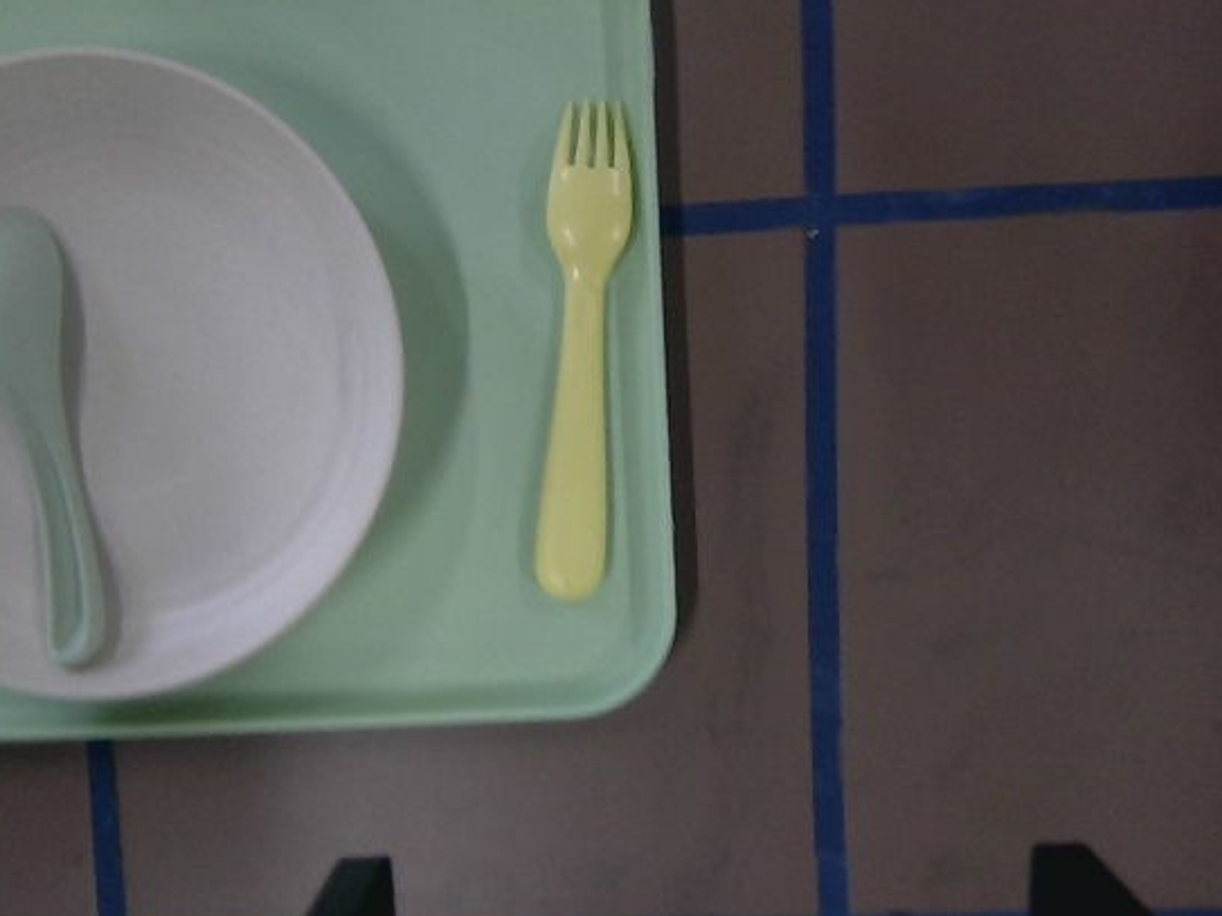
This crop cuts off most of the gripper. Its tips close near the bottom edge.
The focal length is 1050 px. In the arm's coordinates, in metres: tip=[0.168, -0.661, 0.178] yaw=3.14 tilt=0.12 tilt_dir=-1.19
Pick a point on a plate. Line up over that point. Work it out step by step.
Plate: pixel (219, 363)
Where the gripper would land: (696, 683)
Offset right in the image ≈ -0.151 m
Offset up in the image ≈ 0.107 m
Image right, in the arm's axes = (cos(yaw), sin(yaw)) = (cos(3.14), sin(3.14)) = (-1.000, 0.002)
Image up, in the arm's axes = (-sin(yaw), cos(yaw)) = (-0.002, -1.000)
Move = offset right * image right + offset up * image up = -0.151 * (-1.000, 0.002) + 0.107 * (-0.002, -1.000) = (0.151, -0.107) m
Target = tip + move = (0.168, -0.661) + (0.151, -0.107) = (0.319, -0.768) m
Length of the move = sqrt(0.151^2 + (-0.107)^2) = 0.185 m
Already lined up (within 0.02 m)? 0.185 >= 0.02, so no
